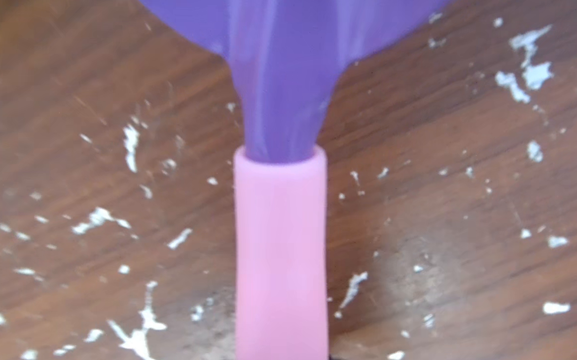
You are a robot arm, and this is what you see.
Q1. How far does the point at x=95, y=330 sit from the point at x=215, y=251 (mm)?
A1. 58 millimetres

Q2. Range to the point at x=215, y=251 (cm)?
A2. 11.3 centimetres

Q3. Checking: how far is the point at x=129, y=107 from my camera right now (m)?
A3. 0.108 metres

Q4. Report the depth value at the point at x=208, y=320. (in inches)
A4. 4.6 inches

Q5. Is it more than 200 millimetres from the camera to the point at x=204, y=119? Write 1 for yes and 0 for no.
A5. 0

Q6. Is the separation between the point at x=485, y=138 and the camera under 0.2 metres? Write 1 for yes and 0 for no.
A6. 1

